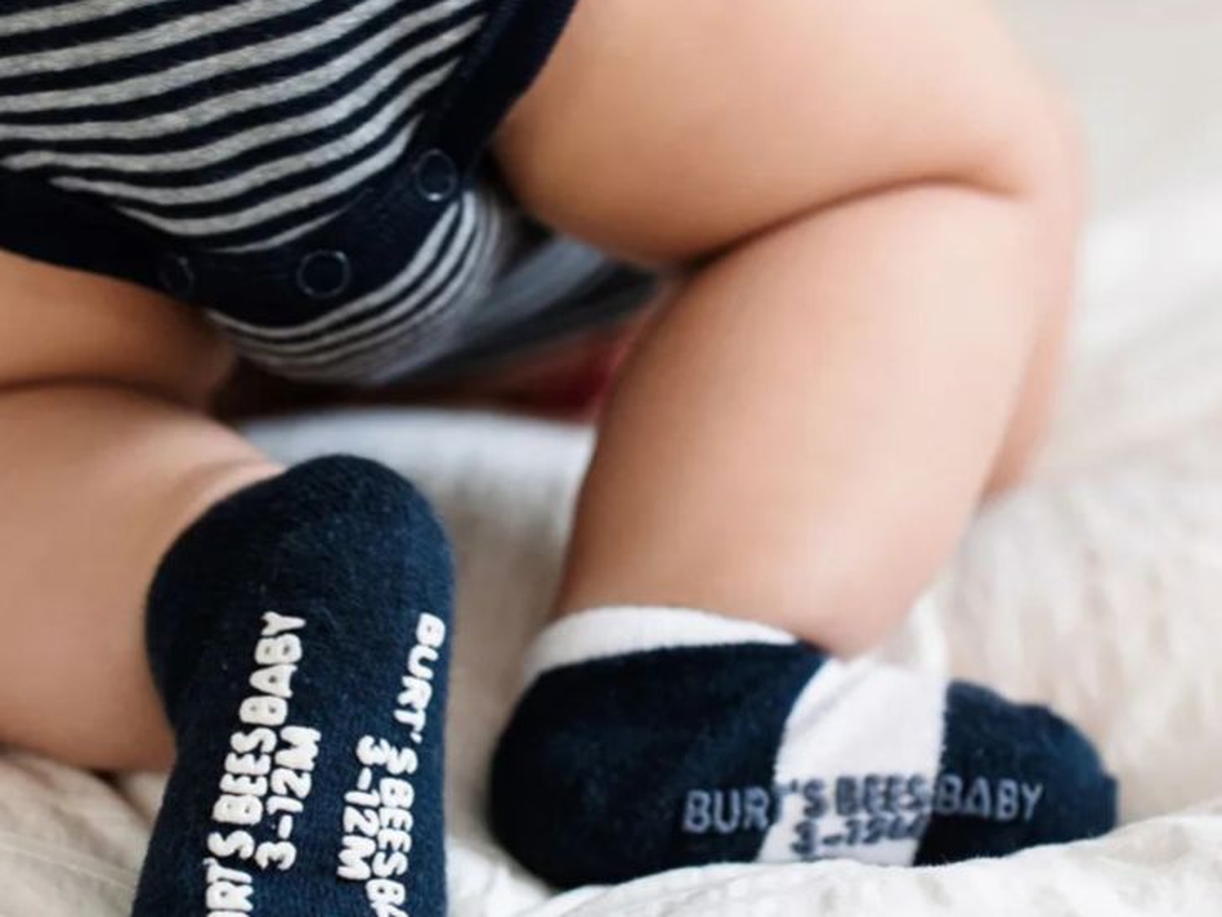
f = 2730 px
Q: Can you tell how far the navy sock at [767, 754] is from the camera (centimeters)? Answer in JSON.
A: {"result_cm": 45.7}
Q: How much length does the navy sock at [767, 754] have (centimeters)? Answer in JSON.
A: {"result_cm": 10.3}
